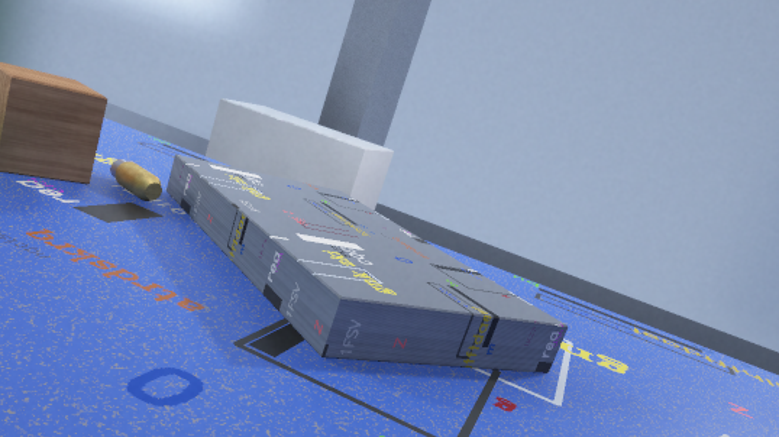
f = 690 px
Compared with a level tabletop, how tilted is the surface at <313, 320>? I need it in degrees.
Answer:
~90°
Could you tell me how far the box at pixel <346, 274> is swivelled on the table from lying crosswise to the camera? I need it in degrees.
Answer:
~57°
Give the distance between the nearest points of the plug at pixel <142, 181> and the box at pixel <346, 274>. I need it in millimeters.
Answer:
~15 millimetres
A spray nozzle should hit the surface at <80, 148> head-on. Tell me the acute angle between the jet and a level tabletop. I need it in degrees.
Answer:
~0°
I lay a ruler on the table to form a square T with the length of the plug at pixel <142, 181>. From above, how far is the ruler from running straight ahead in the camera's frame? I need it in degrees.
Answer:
~43°
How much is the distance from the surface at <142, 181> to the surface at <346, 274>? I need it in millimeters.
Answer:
~180 millimetres
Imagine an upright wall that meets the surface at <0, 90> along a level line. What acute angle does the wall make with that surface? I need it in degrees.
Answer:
~0°
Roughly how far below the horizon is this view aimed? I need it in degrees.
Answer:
~9°
